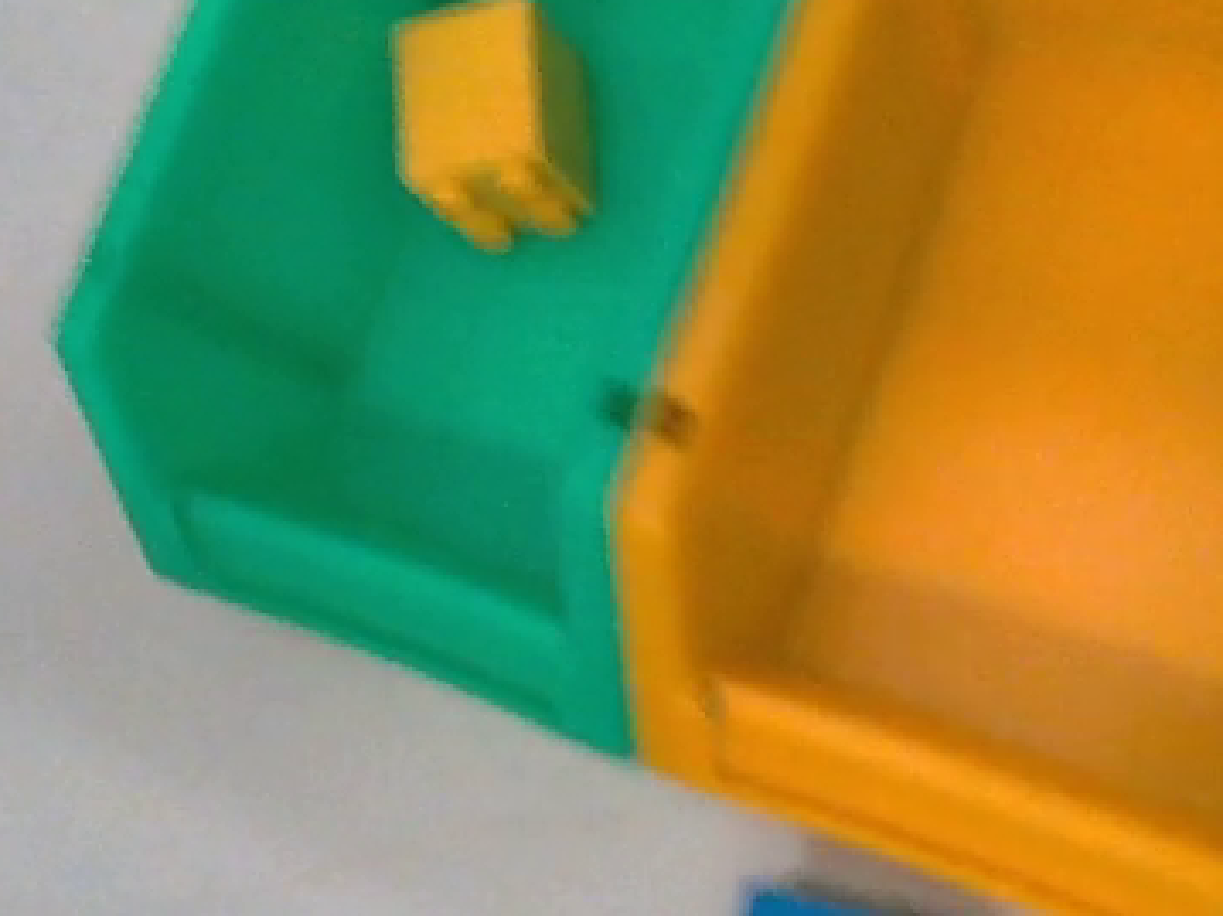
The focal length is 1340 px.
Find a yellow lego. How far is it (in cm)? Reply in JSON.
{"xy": [488, 86], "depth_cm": 27.9}
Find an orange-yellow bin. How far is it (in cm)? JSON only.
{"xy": [1108, 451], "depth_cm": 25.8}
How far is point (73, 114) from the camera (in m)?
0.363
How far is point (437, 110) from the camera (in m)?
0.282
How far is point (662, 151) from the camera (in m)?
0.301
